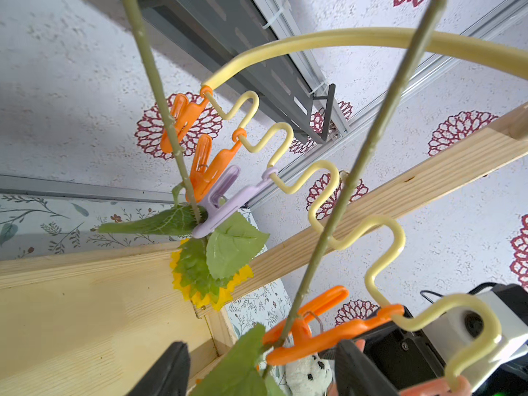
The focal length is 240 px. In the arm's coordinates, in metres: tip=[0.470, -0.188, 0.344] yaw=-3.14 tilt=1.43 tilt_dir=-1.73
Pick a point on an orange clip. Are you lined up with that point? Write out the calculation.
Orange clip: at (310, 345)
Where the gripper would land, going straight down: below the picture
Error right in the picture: about 0.032 m
Error up in the picture: about 0.014 m
Picture right, in the arm's axes = (cos(yaw), sin(yaw)) = (cos(-3.14), sin(-3.14)) = (-1.000, -0.002)
Picture up, in the arm's axes = (-sin(yaw), cos(yaw)) = (0.002, -1.000)
Move = error right * picture right + error up * picture up = 0.032 * (-1.000, -0.002) + 0.014 * (0.002, -1.000) = (-0.032, -0.014) m
New position = tip + move = (0.470, -0.188) + (-0.032, -0.014) = (0.438, -0.202) m
Distance to move = sqrt((-0.032)^2 + (-0.014)^2) = 0.035 m
Lined up (within 0.02 m)? 0.035 >= 0.02, so no
